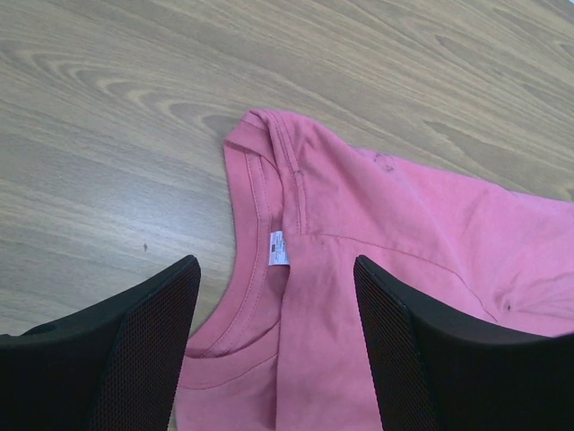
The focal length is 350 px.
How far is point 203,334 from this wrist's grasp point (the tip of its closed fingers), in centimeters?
13.1

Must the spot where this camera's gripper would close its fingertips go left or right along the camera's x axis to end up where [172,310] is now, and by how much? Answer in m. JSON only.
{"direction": "left", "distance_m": 0.032}

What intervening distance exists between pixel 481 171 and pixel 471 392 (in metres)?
0.339

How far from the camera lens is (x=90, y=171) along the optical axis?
24.4 cm

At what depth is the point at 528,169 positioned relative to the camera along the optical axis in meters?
0.364

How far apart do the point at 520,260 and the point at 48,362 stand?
37.6cm

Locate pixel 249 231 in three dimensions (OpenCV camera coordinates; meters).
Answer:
(-0.030, 0.008, 0.265)

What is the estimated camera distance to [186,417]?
237mm

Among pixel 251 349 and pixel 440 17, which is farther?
pixel 440 17

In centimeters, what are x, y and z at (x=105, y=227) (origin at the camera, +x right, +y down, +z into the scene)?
(-12.8, 0.5, 24.2)

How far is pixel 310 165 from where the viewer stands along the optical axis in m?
0.269

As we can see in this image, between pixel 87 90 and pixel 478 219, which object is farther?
pixel 478 219

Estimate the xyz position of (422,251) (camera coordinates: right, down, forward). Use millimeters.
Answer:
(112, 26, 295)

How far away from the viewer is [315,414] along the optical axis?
0.871 ft

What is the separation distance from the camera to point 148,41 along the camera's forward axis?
0.266 metres

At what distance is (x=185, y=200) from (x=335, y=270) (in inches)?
5.10

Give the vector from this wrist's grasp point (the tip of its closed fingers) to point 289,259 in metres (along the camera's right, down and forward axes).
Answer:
(0.005, 0.013, 0.116)

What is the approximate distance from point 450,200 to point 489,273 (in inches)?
2.95

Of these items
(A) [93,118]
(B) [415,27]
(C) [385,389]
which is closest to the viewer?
(C) [385,389]

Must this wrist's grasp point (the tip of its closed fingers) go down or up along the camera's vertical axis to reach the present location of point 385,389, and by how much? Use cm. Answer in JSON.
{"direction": "down", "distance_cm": 3.2}

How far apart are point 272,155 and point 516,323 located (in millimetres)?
282

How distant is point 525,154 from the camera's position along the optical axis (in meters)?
0.365

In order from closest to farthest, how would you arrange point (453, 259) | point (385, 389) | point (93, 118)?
point (385, 389) → point (93, 118) → point (453, 259)

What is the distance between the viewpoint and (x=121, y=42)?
26.0 centimetres

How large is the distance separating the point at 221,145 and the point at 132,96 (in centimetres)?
7.3

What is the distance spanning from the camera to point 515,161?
14.17 inches
